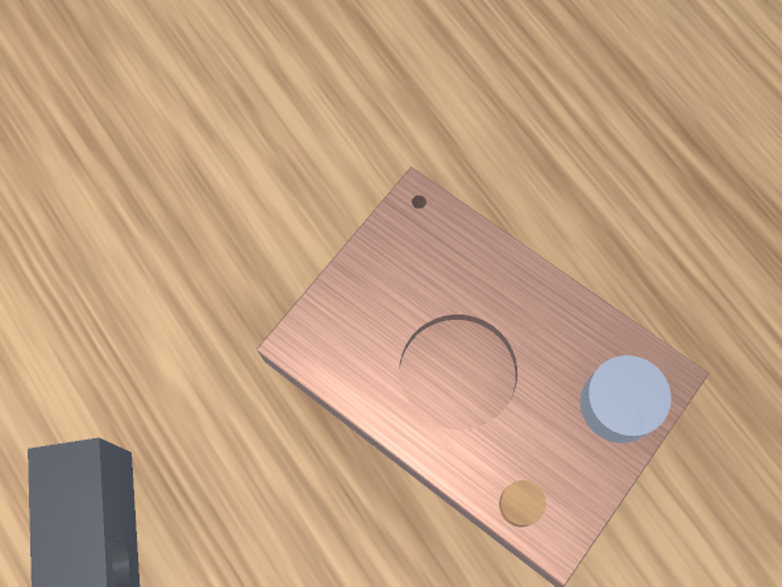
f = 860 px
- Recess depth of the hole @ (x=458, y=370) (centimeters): 0.7
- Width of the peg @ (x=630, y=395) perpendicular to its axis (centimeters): 2.8
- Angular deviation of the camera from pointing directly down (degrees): 19
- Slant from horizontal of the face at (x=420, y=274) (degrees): 0
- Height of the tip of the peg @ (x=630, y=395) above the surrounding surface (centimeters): 1.6
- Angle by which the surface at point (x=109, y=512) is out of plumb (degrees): 0
